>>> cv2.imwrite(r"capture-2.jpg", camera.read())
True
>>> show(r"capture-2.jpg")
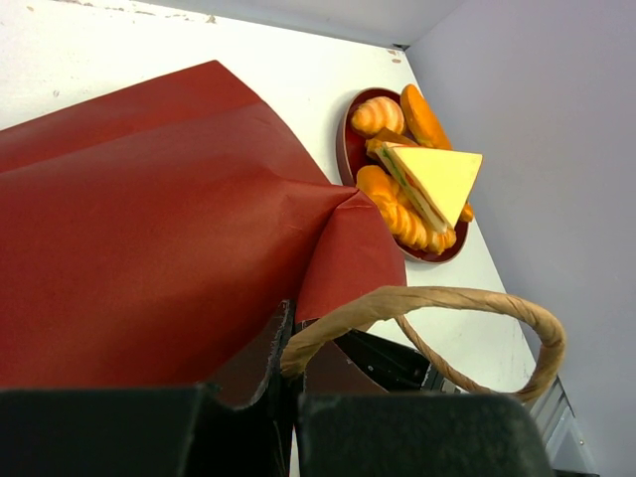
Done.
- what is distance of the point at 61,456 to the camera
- 3.0 cm
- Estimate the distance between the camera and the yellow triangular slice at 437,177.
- 50.6 cm
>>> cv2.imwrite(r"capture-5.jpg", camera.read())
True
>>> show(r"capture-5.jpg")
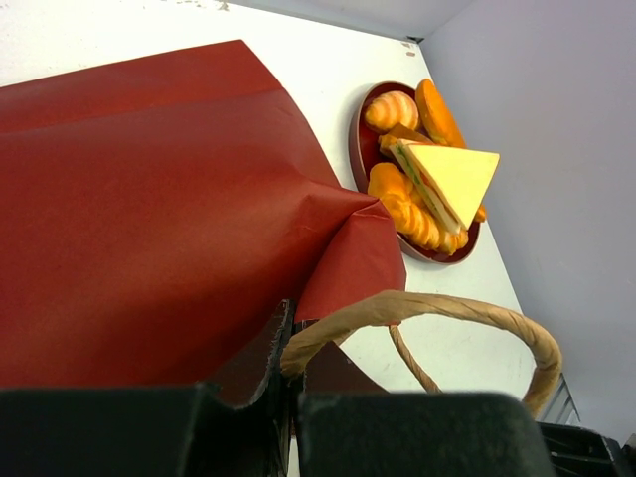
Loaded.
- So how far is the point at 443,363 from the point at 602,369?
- 38.9 cm
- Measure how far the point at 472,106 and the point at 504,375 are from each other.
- 51.1 cm
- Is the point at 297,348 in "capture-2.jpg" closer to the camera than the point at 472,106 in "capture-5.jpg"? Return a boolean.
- true
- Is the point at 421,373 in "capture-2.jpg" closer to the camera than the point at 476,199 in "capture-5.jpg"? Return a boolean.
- true
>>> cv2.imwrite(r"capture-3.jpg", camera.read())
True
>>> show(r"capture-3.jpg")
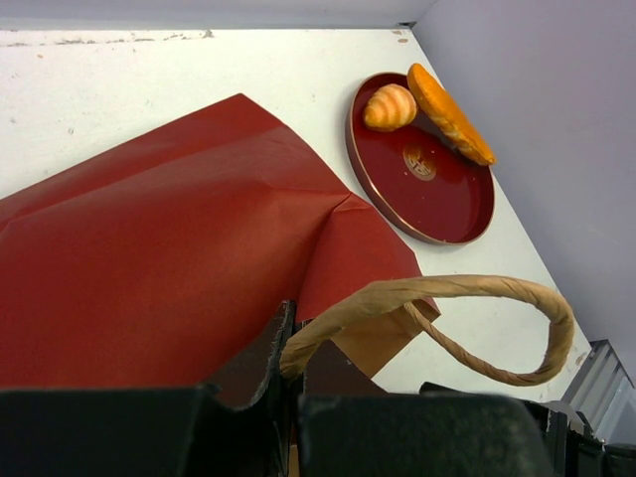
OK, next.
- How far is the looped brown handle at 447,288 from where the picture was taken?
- 8.1 cm
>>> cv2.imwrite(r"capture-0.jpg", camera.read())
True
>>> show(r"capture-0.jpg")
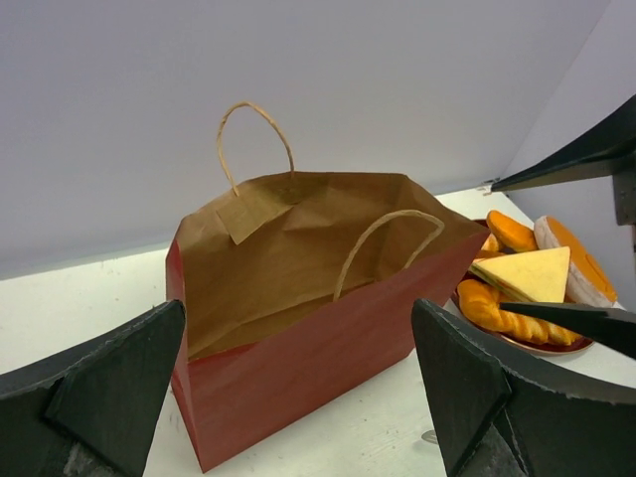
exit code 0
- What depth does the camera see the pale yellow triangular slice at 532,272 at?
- 59.9 cm
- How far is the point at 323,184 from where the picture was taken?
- 45.5 cm
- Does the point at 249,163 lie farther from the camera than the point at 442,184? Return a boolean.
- false
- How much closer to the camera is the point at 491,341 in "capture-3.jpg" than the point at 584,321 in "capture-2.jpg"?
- 14.9 cm
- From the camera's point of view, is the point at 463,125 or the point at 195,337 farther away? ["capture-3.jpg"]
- the point at 463,125
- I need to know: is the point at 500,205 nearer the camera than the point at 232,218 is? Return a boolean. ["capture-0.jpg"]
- false
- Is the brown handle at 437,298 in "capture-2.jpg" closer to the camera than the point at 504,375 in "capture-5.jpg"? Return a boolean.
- true
